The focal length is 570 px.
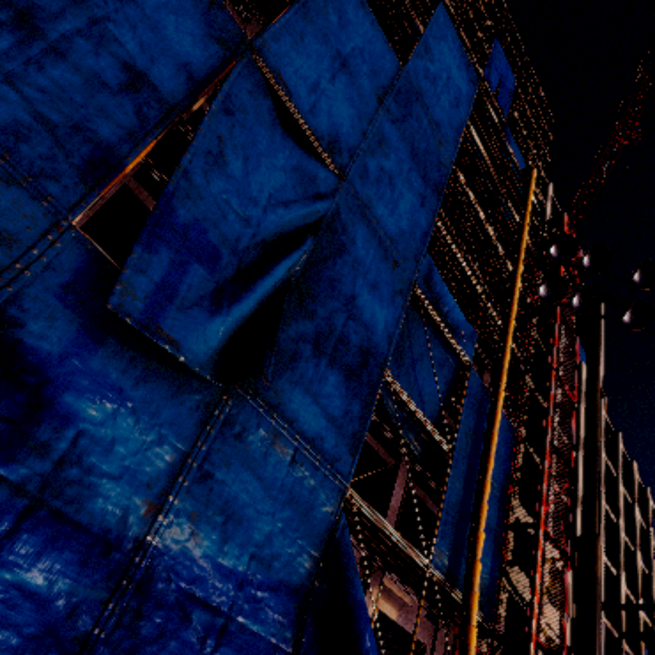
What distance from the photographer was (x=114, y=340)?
9.89 m

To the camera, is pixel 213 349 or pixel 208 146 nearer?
pixel 213 349

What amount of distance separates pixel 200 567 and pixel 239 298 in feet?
17.1

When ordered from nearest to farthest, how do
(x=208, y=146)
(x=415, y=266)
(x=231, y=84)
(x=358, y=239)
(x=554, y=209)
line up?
1. (x=208, y=146)
2. (x=231, y=84)
3. (x=358, y=239)
4. (x=415, y=266)
5. (x=554, y=209)

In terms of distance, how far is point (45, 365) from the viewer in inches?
350

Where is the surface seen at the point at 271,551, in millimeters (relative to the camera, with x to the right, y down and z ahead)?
(-1120, 4525, 10944)

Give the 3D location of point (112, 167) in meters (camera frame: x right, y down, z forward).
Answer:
(-3.84, -2.78, 11.04)

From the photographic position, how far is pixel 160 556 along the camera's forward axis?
9.18 m

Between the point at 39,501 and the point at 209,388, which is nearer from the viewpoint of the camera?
the point at 39,501

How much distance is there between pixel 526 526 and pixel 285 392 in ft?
38.8

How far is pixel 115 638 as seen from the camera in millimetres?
8218

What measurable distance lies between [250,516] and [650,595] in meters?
41.3

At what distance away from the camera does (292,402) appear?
41.7 ft

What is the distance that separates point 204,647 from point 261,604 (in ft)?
4.68

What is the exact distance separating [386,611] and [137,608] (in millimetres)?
9574

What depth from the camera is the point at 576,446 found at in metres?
33.7

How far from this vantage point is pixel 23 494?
8.02 m

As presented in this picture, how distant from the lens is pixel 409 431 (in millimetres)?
17123

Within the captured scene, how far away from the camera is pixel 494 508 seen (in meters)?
18.8

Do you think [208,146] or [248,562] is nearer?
[248,562]

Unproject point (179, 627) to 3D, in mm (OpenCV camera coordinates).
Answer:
(-2477, 5031, 9004)

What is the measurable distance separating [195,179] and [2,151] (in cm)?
350

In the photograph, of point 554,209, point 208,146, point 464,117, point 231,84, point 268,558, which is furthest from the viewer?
point 554,209
